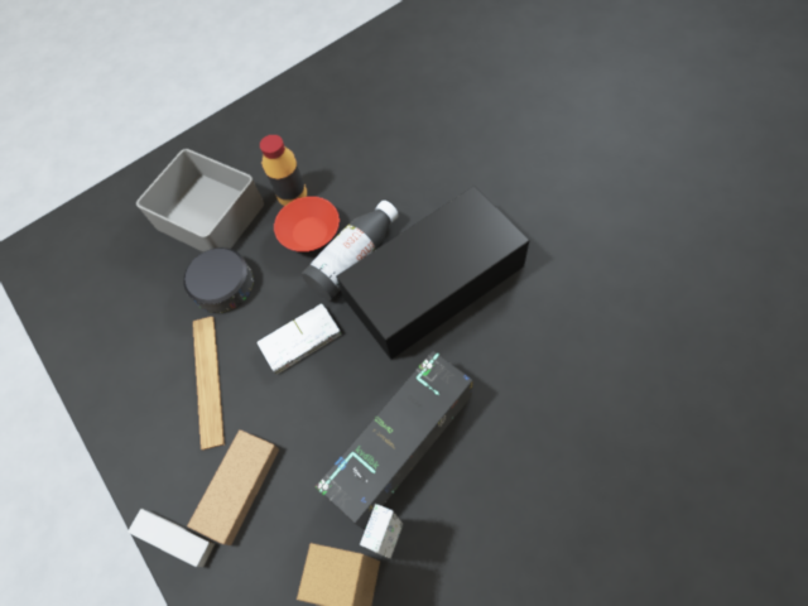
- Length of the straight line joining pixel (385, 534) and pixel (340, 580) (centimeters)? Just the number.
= 5.8
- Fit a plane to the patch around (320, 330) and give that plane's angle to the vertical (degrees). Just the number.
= 90
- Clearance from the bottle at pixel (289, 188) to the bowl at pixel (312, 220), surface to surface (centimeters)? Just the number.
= 1.4
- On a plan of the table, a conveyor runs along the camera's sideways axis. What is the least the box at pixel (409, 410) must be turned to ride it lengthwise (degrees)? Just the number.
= 50
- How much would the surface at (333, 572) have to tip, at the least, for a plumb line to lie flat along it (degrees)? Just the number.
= 90
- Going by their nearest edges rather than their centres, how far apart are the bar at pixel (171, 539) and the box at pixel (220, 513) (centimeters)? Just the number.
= 0.5
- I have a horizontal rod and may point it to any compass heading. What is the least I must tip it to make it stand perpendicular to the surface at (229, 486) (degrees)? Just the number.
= 90
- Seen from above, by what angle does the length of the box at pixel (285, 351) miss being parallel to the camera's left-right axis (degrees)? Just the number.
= 33
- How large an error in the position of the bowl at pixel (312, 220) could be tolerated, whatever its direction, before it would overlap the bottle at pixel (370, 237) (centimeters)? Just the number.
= 0.7
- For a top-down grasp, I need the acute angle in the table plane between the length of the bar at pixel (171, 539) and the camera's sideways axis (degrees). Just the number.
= 23
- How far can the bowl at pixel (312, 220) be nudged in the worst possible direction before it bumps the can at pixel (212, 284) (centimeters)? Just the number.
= 5.2
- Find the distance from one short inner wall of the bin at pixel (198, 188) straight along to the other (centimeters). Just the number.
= 12.2
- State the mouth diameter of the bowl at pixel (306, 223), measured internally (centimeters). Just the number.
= 8.7
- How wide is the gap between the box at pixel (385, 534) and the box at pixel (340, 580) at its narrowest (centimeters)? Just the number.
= 0.6
